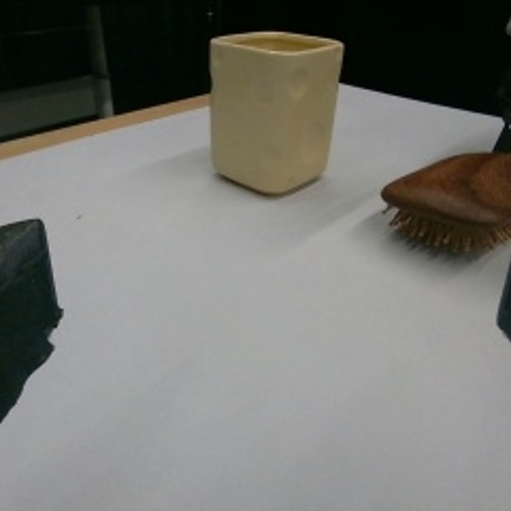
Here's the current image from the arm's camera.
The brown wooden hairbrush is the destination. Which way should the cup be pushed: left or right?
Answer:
Right.
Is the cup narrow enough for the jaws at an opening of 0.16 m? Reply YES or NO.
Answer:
YES.
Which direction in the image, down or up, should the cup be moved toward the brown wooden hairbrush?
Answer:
Down.
